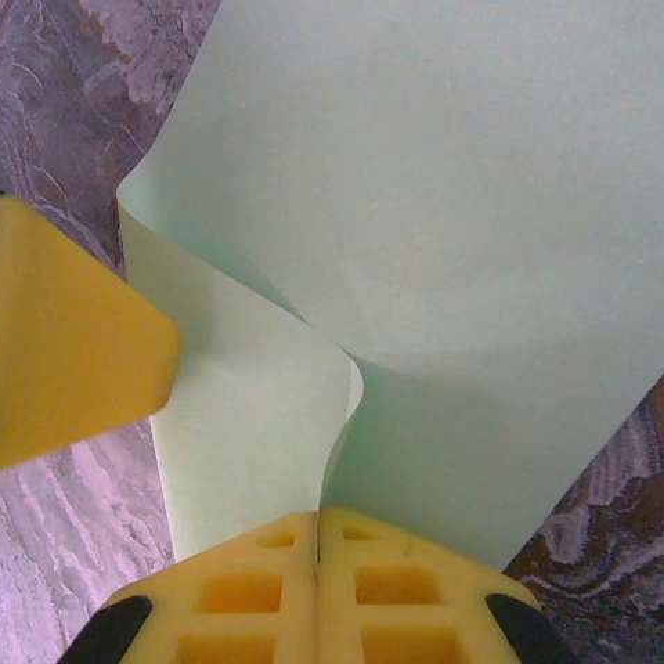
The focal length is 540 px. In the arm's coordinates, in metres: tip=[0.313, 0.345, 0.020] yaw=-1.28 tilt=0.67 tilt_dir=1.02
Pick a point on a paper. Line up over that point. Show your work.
Paper: pixel (494, 194)
Spot straight below the gripper: (327, 531)
Error right in the image ≈ 0.031 m
Error up in the image ≈ 0.055 m
Image right, in the arm's axes = (cos(yaw), sin(yaw)) = (cos(-1.28), sin(-1.28)) = (0.287, -0.958)
Image up, in the arm's axes = (-sin(yaw), cos(yaw)) = (0.958, 0.287)
Move = error right * image right + error up * image up = 0.031 * (0.287, -0.958) + 0.055 * (0.958, 0.287) = (0.062, -0.014) m
Goal = tip + move = (0.313, 0.345) + (0.062, -0.014) = (0.375, 0.331) m
Length of the move = sqrt(0.062^2 + (-0.014)^2) = 0.064 m
Already lined up (within 0.02 m)? 0.064 >= 0.02, so no
